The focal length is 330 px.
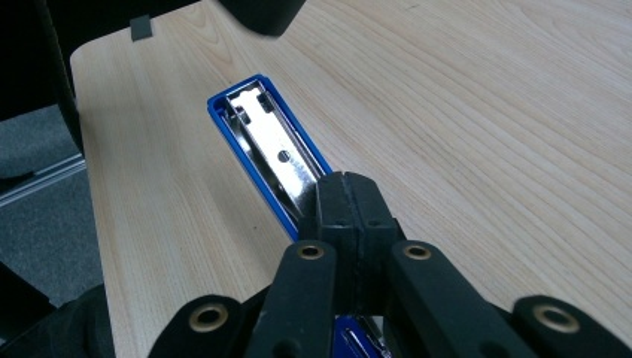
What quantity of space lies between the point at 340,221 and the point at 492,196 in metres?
0.126

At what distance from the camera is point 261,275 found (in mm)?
159

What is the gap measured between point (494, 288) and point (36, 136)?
161.5 cm

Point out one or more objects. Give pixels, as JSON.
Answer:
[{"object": "shiny metal rail", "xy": [276, 152]}]

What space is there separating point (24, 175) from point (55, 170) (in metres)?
0.104

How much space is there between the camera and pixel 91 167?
0.220 meters

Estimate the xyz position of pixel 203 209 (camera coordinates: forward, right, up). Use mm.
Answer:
(187, -65, -18)

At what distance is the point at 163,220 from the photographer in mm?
187

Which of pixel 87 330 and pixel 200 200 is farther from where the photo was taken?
pixel 87 330

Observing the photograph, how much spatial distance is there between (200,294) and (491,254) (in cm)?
14.0

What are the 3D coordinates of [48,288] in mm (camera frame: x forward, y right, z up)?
(869, -722, -297)

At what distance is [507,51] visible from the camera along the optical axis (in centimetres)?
24.1

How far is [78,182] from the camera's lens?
1091 mm

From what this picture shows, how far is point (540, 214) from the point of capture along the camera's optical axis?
0.161 m

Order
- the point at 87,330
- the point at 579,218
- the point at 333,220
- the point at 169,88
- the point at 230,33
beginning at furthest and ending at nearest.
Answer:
the point at 230,33 → the point at 169,88 → the point at 87,330 → the point at 579,218 → the point at 333,220

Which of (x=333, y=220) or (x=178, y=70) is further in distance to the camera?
(x=178, y=70)

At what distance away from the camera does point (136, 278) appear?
0.167 metres

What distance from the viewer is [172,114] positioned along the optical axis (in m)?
0.244
